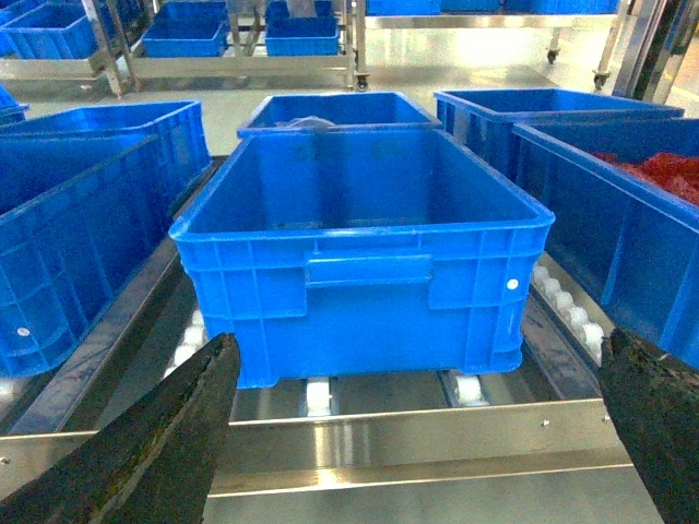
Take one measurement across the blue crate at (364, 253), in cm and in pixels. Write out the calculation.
Physical size ≈ 30.7 cm
Edge pixels: (183, 265), (543, 243)
Size in pixels = sqrt((543 - 183)^2 + (265 - 243)^2) = 361 px
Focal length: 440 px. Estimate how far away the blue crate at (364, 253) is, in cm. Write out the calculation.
Distance from the camera = focal length * physical size / size in pixels = 440 * 30.7 / 361 = 37.4 cm
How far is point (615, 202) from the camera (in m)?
0.524
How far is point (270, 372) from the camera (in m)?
0.424
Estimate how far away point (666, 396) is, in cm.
7.8
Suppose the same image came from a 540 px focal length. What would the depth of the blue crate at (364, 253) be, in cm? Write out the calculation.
Distance from the camera = focal length * physical size / size in pixels = 540 * 30.7 / 361 = 45.9 cm
